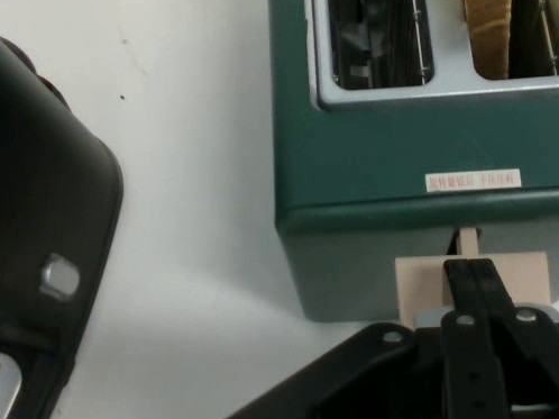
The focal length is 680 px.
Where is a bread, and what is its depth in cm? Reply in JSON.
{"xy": [485, 7], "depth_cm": 23.2}
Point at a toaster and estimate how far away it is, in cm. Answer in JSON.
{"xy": [449, 174], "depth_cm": 21.5}
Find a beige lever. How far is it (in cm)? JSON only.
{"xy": [516, 282], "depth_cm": 22.4}
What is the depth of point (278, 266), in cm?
37.0
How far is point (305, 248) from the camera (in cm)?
23.0
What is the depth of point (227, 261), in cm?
37.1
